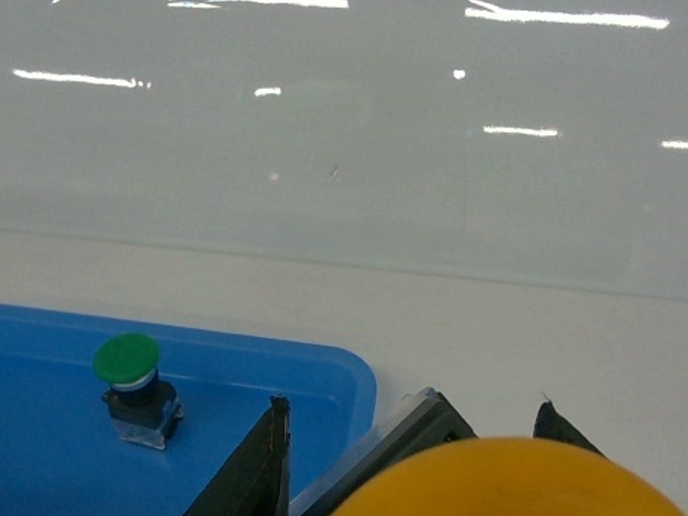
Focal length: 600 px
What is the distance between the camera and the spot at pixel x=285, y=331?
~0.481 metres
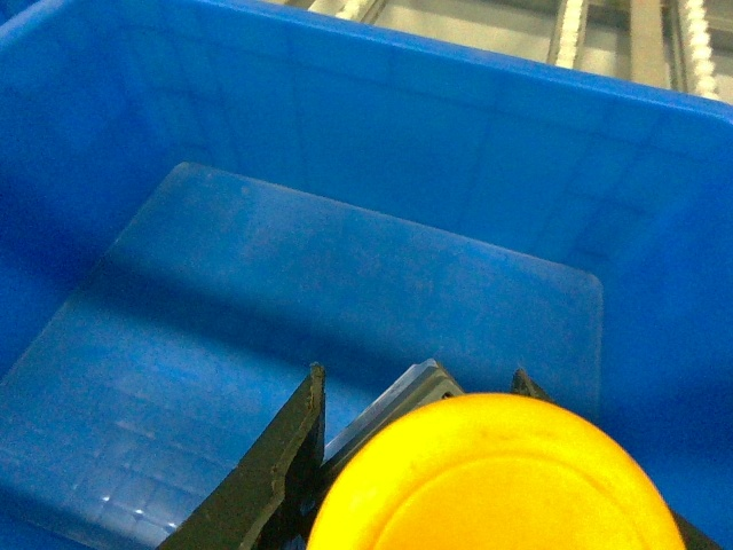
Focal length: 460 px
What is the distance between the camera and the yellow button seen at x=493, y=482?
~0.057 metres
